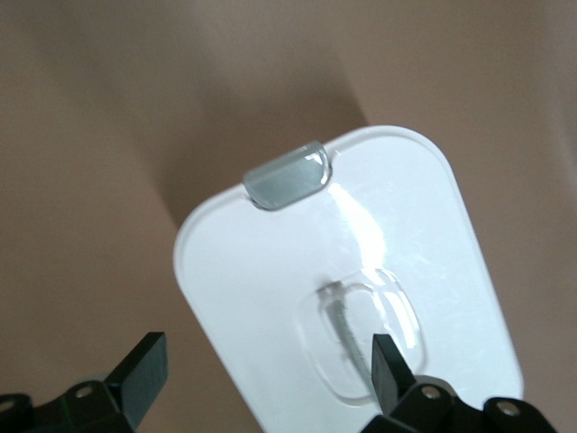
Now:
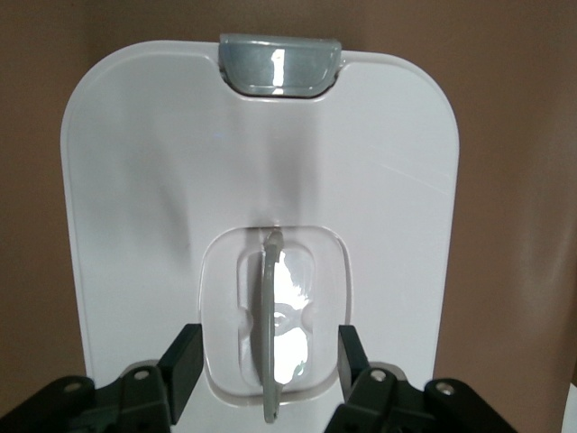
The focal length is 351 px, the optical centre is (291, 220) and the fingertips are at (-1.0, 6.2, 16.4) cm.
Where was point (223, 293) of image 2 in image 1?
[319, 337]
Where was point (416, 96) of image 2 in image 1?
[397, 150]
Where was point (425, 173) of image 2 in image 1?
[430, 197]
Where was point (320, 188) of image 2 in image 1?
[355, 243]
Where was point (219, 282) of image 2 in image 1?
[314, 331]
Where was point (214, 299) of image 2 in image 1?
[315, 342]
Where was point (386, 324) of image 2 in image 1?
[448, 313]
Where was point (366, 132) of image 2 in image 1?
[370, 192]
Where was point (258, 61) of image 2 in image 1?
[272, 186]
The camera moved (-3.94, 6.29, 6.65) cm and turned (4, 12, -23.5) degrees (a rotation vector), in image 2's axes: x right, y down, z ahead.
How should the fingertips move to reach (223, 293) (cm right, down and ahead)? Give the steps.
Match in image 1: (319, 337)
Lens distortion: small
With the camera's turn undone = (319, 337) rotated by (-4, -12, 23.5) degrees = (190, 353)
Shift in y = 353 - 293 = 60 px
Pixels from centre = 353 - 220 = 133 px
Depth = (focal length · move down - pixels from centre · move ahead) / shift = (351 · 6.29 - 133 · 6.65) / 60 = (2207.79 - 884.45) / 60 = 1323.34 / 60 = 22.1 cm
Right of the camera = (x - centre x) · depth / focal length = (223 - 291) · 22.1 / 351 = -4.3 cm
Down from the camera = (y - centre y) · depth / focal length = (293 - 220) · 22.1 / 351 = 4.6 cm
From the fingertips = (right, down, depth) - fingertips = (-4.3, 4.6, 22.1) - (-1.0, 6.2, 16.4) = (-3.3, -1.6, 5.7) cm
If I closed now, would that point be between the fingertips? no
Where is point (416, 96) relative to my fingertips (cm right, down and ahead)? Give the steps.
Match in image 1: (397, 150)
Lens distortion: small
With the camera's turn undone = (397, 150) rotated by (-4, -12, 23.5) degrees = (335, 208)
Shift in y = 208 - 96 = 112 px
Pixels from centre = 208 - 220 = -12 px
Depth = (focal length · move down - pixels from centre · move ahead) / shift = (351 · 6.29 - (-12) · 6.65) / 112 = (2207.79 - (-79.8)) / 112 = 2287.59 / 112 = 20.4 cm
Right of the camera ≈ 7.4 cm
Down from the camera ≈ -7.3 cm
From the fingertips = (right, down, depth) - fingertips = (7.4, -7.3, 20.4) - (-1.0, 6.2, 16.4) = (8.4, -13.5, 4.0) cm
If I closed now, would that point be between the fingertips? no
